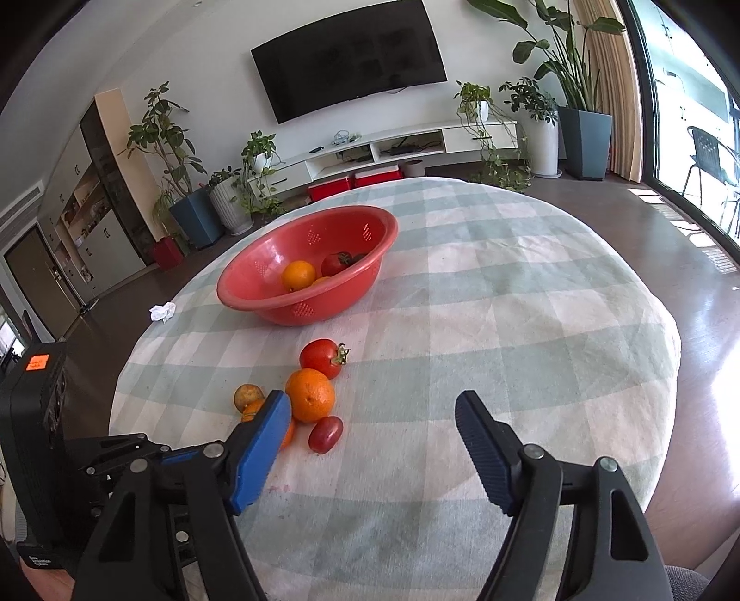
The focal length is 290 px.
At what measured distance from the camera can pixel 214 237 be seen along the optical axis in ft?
7.44

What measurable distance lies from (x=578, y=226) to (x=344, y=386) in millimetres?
339

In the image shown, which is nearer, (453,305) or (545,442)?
(545,442)

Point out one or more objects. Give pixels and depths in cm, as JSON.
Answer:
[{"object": "bowl", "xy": [370, 222], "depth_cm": 30.6}]

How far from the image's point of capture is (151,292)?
6.762 feet

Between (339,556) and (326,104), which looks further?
(326,104)

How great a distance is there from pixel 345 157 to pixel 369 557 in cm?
235.9

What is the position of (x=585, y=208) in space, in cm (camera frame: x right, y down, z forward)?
(121.9, -64.2, 117.5)

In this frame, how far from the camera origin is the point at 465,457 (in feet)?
0.47

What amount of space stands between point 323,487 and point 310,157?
2.11m

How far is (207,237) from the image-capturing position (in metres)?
2.20

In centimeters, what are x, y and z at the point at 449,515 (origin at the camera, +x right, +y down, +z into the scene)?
(4.2, 10.3, 12.1)

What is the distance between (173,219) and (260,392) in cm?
298.2

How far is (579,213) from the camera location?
3.786ft

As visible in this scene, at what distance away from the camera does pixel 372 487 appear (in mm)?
146

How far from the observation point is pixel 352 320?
0.26m

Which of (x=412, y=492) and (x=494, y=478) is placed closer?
(x=494, y=478)

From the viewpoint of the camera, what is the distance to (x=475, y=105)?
129.1 centimetres
